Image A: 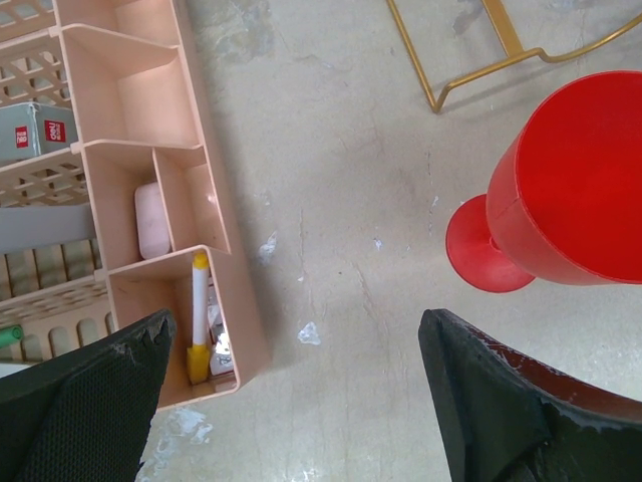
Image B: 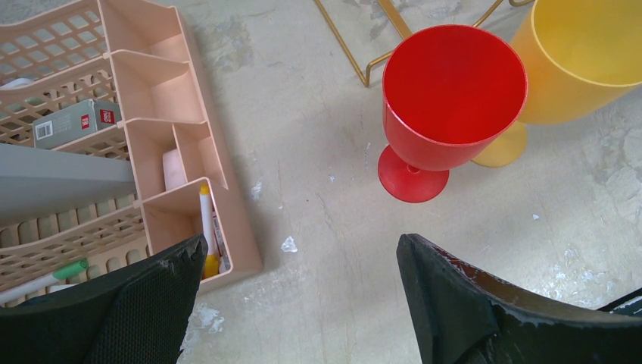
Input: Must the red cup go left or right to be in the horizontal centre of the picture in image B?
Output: left
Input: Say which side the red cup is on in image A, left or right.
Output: right
